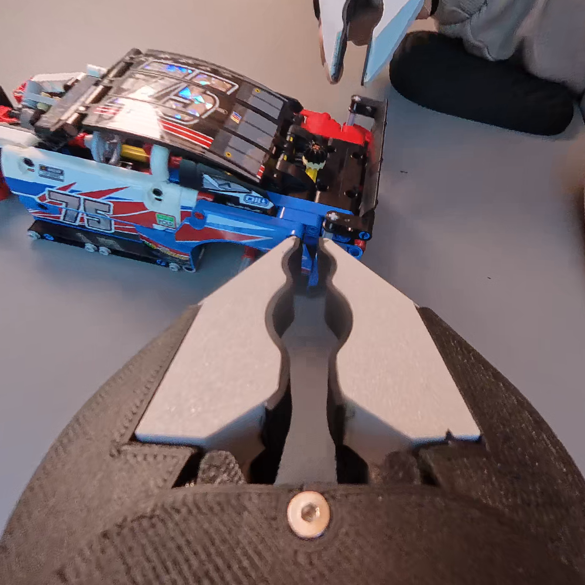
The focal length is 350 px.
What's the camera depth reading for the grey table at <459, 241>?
The estimated depth of the grey table at <459, 241> from the camera is 10 inches.

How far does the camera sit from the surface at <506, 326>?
In this image, the depth of the surface at <506, 326> is roughly 8 inches.

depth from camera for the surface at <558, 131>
The camera depth at the surface at <558, 131> is 13 inches.

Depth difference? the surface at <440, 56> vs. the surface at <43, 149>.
Depth-wise, the surface at <440, 56> exceeds the surface at <43, 149> by 6 inches.

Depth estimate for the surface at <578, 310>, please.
Measured from the camera, the surface at <578, 310> is 9 inches away.

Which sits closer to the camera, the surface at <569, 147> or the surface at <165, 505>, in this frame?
For the surface at <569, 147> versus the surface at <165, 505>, closer to the camera is the surface at <165, 505>.

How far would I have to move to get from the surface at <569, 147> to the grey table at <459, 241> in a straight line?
From the surface at <569, 147> to the grey table at <459, 241> it is 8 inches.

